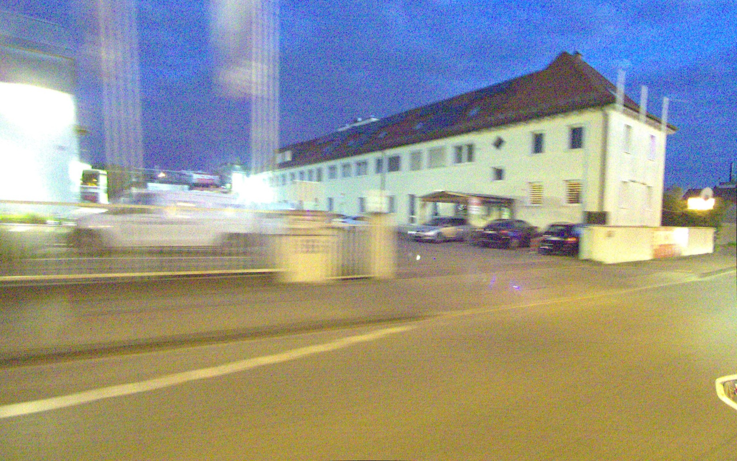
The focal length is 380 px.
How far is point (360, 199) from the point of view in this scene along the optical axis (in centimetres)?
3760

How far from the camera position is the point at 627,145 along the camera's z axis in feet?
70.4

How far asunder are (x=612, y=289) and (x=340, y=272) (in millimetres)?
7143

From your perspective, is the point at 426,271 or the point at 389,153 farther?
the point at 389,153

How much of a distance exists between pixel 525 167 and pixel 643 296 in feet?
51.2

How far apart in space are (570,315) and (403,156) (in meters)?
26.5

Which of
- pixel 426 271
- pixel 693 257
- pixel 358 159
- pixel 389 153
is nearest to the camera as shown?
pixel 426 271

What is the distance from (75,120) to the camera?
26896 millimetres

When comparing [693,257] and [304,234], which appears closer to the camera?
[304,234]

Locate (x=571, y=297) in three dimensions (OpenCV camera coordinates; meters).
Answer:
(4.62, 1.42, 8.72)

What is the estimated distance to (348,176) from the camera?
129ft

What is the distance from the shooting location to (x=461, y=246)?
1980 centimetres

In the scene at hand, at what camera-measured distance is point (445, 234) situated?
22.1m

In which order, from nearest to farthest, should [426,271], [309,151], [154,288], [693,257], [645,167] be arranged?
1. [154,288]
2. [426,271]
3. [693,257]
4. [645,167]
5. [309,151]

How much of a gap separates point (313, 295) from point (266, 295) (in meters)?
0.90

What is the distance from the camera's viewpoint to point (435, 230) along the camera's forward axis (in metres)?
21.6

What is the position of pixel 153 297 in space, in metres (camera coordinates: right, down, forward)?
(-3.73, 1.06, 6.47)

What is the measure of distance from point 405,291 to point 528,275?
15.6 feet

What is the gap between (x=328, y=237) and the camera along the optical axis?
322 inches

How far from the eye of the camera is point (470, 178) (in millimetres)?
26692

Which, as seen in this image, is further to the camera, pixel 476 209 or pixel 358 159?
pixel 358 159

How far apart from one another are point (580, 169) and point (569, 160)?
2.78 ft

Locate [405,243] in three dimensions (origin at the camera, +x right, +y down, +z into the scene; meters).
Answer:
(1.89, 0.52, 20.72)
